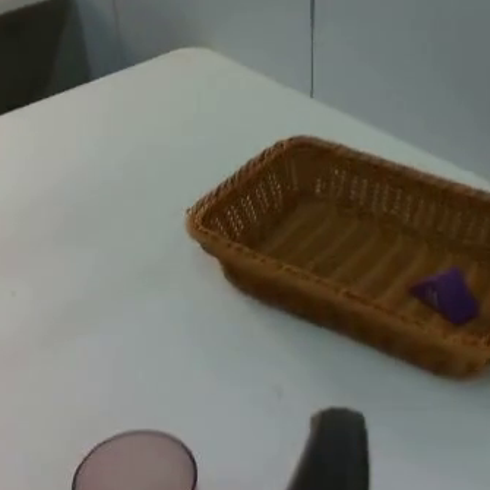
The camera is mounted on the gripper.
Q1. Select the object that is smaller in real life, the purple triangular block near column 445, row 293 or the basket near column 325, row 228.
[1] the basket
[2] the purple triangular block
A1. [2]

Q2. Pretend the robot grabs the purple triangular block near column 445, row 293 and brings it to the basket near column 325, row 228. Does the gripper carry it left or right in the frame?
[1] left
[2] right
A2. [1]

